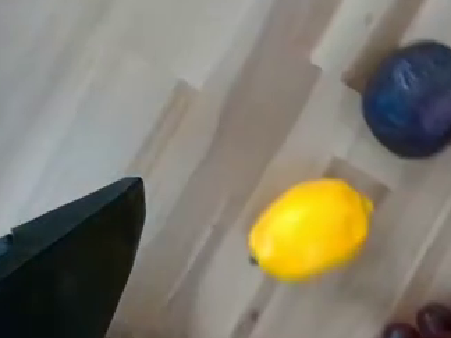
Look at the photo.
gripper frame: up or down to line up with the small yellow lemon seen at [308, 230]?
down

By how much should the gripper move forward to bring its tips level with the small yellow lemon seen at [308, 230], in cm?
9.9cm

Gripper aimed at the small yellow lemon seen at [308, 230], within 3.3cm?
no

